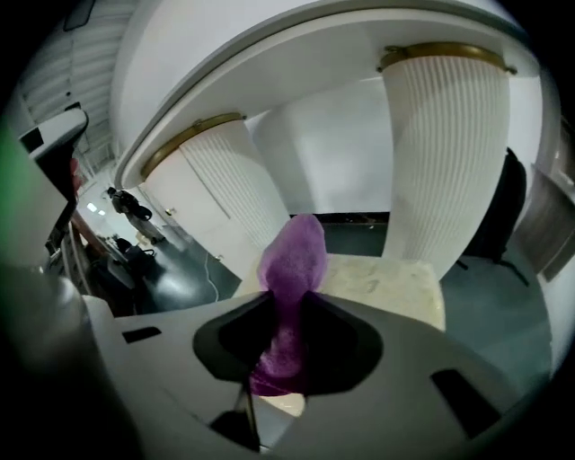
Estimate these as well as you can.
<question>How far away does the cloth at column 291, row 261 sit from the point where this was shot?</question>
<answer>Approximately 10.5 centimetres.</answer>
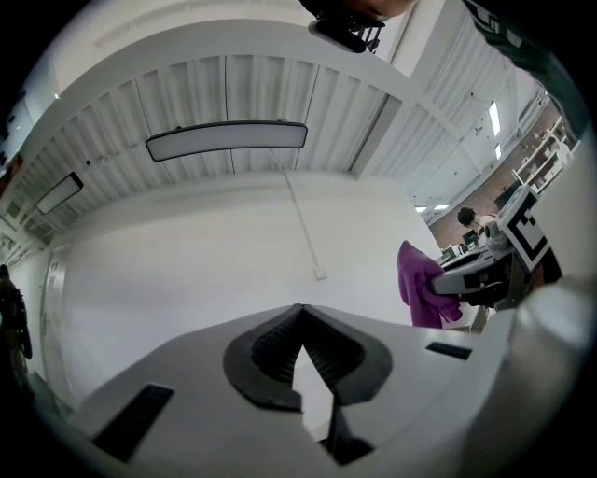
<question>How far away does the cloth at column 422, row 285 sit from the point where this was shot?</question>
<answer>Approximately 14.9 centimetres.</answer>
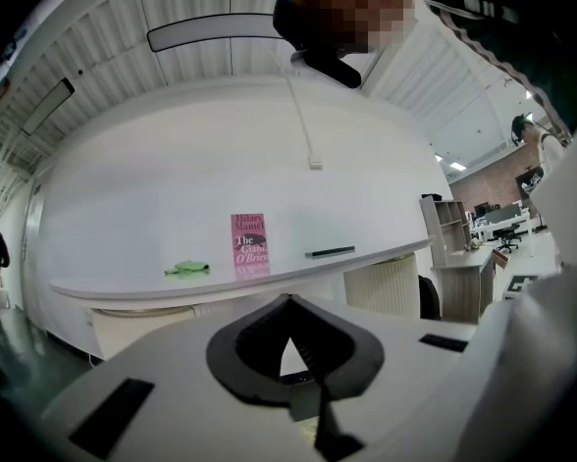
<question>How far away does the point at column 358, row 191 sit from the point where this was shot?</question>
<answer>Approximately 92.8 centimetres.</answer>
